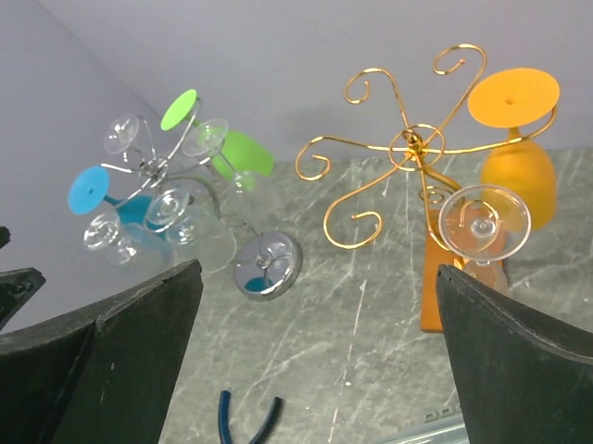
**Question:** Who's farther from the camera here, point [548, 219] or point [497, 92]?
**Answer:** point [548, 219]

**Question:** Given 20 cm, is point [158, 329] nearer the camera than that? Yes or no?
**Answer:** yes

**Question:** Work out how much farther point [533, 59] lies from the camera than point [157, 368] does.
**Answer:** roughly 42.5 cm

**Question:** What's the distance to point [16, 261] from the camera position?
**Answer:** roughly 73.9 cm

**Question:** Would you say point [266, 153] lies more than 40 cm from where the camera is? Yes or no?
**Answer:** yes

